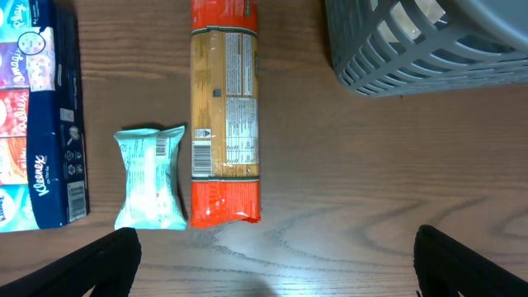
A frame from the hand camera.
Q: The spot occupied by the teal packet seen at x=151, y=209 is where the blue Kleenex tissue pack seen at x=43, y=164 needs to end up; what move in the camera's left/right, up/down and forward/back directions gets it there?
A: right: 11.0 cm, then down: 5.5 cm, then forward: 2.5 cm
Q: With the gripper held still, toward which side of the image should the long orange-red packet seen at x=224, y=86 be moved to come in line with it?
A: right
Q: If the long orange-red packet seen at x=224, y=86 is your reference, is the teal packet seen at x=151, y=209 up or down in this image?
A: down
